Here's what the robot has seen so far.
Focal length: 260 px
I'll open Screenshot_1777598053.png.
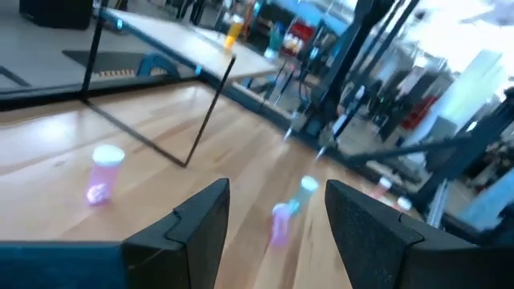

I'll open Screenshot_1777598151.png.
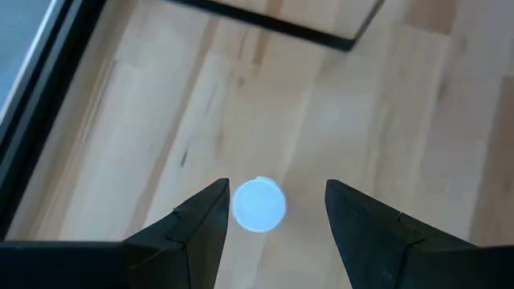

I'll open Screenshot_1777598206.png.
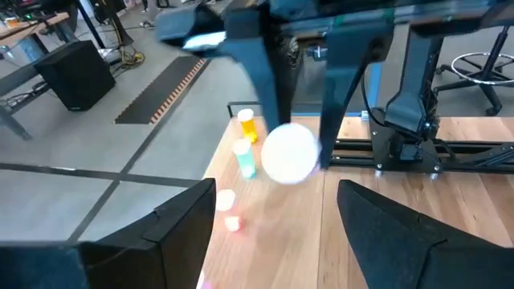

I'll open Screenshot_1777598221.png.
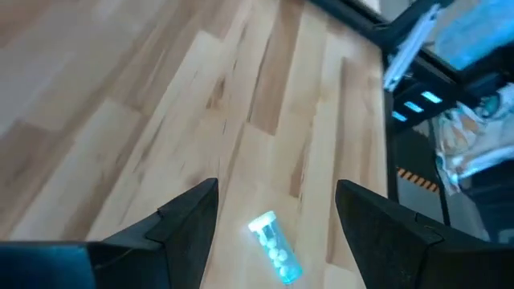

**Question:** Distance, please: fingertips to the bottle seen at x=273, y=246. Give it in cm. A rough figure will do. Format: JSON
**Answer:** {"value_cm": 15}

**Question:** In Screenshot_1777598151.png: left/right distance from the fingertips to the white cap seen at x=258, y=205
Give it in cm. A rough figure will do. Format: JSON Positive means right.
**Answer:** {"right_cm": -1}

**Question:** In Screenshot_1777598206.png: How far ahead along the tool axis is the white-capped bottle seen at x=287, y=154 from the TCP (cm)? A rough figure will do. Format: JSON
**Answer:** {"value_cm": 3}

